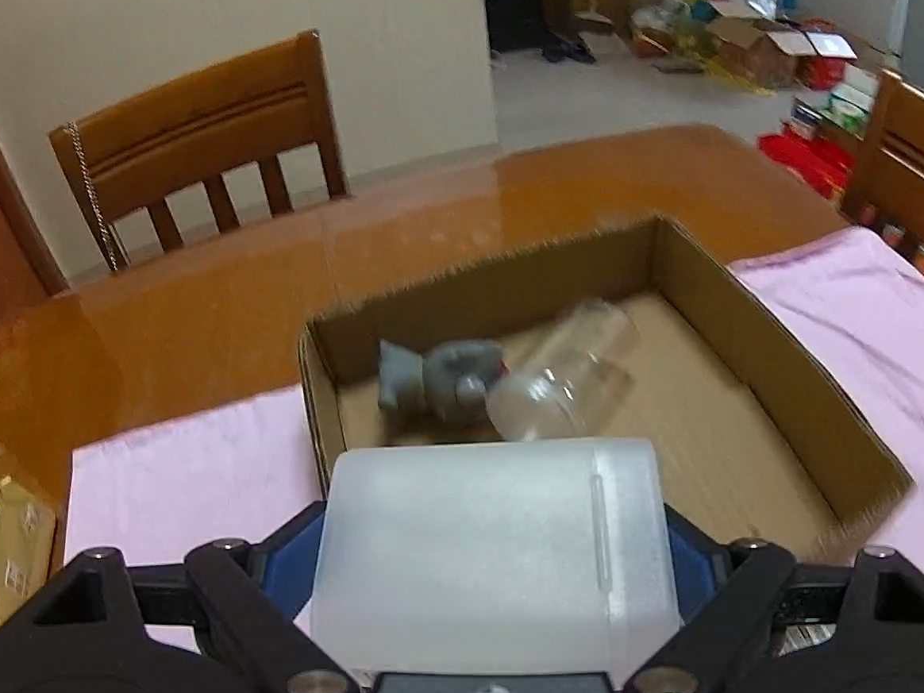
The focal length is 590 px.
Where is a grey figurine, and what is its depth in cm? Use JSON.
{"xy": [448, 384], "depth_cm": 31.5}
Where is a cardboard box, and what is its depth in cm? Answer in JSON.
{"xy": [760, 445], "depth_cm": 31.3}
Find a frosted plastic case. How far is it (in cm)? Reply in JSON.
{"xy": [460, 556], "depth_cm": 11.2}
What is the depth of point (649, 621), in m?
0.099
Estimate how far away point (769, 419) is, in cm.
32.3
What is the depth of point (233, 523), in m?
0.322
